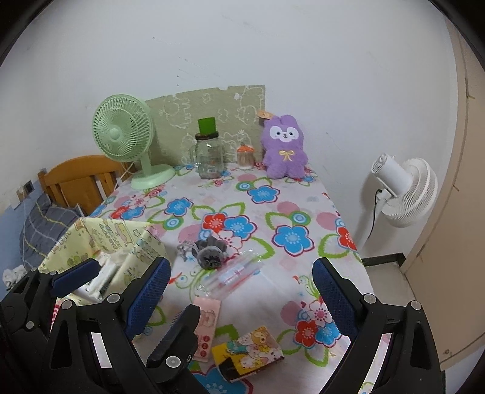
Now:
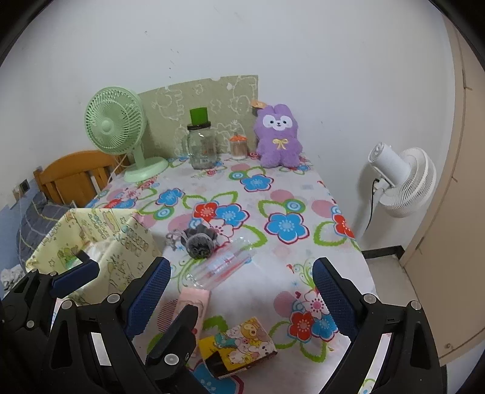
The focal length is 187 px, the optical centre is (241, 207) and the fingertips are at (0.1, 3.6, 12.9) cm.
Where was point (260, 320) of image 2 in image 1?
[269, 328]
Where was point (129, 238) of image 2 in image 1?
[144, 250]
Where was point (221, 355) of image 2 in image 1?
[233, 360]
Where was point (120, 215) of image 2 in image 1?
[133, 227]
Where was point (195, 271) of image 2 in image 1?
[206, 282]
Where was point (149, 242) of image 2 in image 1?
[162, 254]
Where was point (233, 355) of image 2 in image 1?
[244, 360]
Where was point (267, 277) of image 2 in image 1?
[275, 288]
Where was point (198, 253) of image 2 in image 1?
[209, 265]
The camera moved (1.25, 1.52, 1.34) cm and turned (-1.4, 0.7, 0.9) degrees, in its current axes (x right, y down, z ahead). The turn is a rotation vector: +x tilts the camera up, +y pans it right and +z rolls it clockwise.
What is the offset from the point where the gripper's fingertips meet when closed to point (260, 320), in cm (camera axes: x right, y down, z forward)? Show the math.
Same point in image 1: (269, 328)
Lens distortion: too large to triangulate
Depth by eye ≈ 19.7 cm
Right of the camera ≈ 2.4 cm
Down from the camera ≈ 13.7 cm
Offset = (right, down, depth) − fingertips = (2.4, 13.7, 19.7) − (0.1, 3.6, 12.9) = (2.3, 10.1, 6.8) cm
Between the fingers? no
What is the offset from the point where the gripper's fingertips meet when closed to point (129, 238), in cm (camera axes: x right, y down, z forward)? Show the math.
Same point in image 1: (144, 250)
Lens distortion: too large to triangulate
Depth by eye ≈ 20.8 cm
Right of the camera ≈ -14.3 cm
Down from the camera ≈ 3.9 cm
Offset = (right, down, depth) − fingertips = (-14.3, 3.9, 20.8) − (0.1, 3.6, 12.9) = (-14.4, 0.3, 7.9) cm
Between the fingers? no
